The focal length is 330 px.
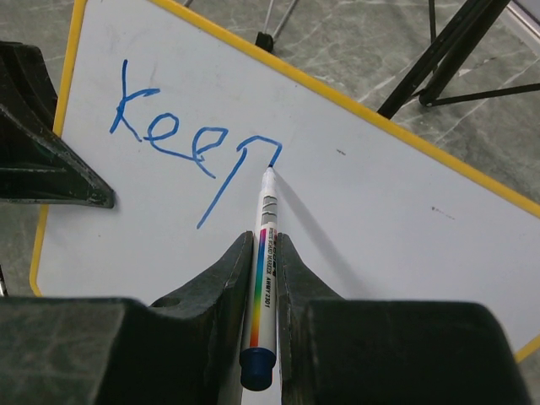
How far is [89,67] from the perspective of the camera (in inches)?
8.19

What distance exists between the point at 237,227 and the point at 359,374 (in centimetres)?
19.8

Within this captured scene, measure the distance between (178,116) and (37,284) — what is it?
0.684ft

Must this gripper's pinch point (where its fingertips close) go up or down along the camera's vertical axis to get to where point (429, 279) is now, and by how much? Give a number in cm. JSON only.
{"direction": "down", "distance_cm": 3.1}

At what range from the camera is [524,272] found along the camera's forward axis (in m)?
0.192

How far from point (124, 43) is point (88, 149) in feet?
0.254

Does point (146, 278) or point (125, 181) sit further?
point (146, 278)

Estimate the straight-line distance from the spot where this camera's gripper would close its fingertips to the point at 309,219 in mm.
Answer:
69

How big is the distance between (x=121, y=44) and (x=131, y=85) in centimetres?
2.4

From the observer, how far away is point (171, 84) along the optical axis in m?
0.203

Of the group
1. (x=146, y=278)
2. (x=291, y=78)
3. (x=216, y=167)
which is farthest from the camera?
(x=146, y=278)

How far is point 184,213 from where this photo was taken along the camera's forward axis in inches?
9.13

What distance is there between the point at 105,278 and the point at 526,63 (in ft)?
1.749

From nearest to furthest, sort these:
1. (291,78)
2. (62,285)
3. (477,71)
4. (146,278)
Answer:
(291,78) → (146,278) → (62,285) → (477,71)

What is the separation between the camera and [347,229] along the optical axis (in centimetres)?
20.8

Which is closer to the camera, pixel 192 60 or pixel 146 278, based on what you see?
pixel 192 60

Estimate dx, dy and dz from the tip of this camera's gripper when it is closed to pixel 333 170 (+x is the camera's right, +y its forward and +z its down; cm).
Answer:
(4.0, 4.9, -3.7)

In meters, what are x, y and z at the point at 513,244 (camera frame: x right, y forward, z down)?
(0.136, 0.189, 0.025)

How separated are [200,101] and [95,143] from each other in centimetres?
8.4

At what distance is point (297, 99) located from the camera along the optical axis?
7.45 inches

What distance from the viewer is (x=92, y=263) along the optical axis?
0.266 metres

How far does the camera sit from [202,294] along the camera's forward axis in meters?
0.084

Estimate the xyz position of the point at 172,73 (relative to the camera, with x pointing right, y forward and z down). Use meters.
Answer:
(-0.063, 0.200, -0.077)

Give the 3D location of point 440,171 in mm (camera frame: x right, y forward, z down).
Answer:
(93, 186, -17)

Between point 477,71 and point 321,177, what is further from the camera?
point 477,71

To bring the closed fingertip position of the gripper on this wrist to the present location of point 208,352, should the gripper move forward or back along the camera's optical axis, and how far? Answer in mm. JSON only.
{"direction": "back", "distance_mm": 89}

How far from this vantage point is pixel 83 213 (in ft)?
0.825
